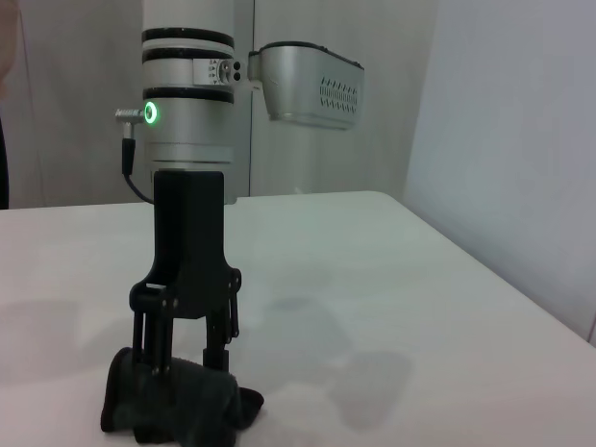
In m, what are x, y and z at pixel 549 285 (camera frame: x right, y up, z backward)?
(0.279, -0.070, -0.650)

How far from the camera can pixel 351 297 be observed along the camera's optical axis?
58.6 cm

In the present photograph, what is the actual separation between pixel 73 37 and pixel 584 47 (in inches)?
56.44

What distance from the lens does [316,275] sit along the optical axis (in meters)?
0.619

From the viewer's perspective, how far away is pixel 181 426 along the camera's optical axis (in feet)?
1.259

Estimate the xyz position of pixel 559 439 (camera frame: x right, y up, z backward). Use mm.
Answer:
(192, -159, -429)

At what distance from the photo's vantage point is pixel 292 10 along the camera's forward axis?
1.557 m

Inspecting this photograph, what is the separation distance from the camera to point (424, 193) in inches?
33.62

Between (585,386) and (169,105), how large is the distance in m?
0.406

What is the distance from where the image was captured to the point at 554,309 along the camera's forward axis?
64.6cm

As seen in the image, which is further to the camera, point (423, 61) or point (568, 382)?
point (423, 61)

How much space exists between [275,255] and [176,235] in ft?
1.070

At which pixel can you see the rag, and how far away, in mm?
(177, 412), 387 mm

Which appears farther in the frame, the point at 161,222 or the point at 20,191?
the point at 20,191

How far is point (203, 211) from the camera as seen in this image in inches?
13.22

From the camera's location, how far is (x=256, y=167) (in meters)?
1.930

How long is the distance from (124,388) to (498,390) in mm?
292
